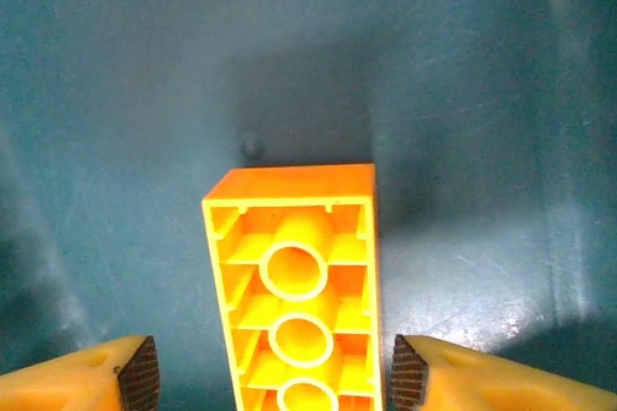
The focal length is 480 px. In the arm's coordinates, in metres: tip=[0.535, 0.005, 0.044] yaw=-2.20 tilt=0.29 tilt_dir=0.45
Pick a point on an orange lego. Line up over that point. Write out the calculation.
Orange lego: at (292, 228)
Going straight down, the gripper lands at: (277, 355)
Gap right in the picture ≈ 0.002 m
Gap up in the picture ≈ 0.028 m
Picture right, in the arm's axes = (cos(yaw), sin(yaw)) = (cos(-2.20), sin(-2.20)) = (-0.589, -0.808)
Picture up, in the arm's axes = (-sin(yaw), cos(yaw)) = (0.808, -0.589)
Move = gap right × picture right + gap up × picture up = 0.002 × (-0.589, -0.808) + 0.028 × (0.808, -0.589) = (0.021, -0.018) m
Goal = tip + move = (0.535, 0.005) + (0.021, -0.018) = (0.556, -0.013) m
Distance to move = √(0.021² + (-0.018)²) = 0.028 m
Lined up already (within 0.02 m)? 0.028 ≥ 0.02, so no
